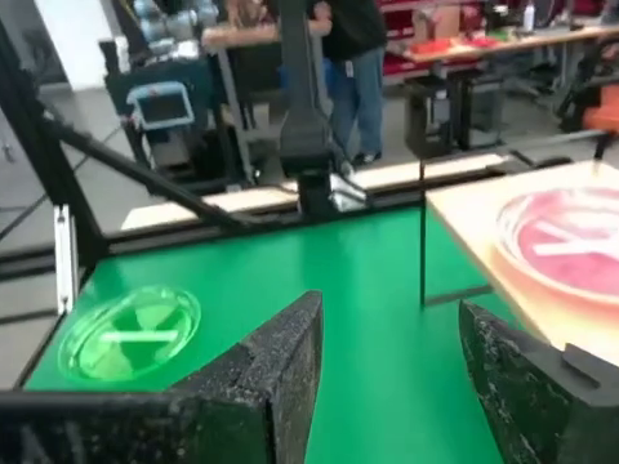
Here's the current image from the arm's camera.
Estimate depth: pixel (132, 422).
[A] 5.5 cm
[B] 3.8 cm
B
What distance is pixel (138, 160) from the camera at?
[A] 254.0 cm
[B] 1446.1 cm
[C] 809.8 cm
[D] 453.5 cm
A
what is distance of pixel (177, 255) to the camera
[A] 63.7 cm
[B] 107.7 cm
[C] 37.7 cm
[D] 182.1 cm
A
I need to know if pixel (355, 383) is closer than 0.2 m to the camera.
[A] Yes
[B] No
B
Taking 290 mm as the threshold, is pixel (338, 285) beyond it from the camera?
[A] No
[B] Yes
B
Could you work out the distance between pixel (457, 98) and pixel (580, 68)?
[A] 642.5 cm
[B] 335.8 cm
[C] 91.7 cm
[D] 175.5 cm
C
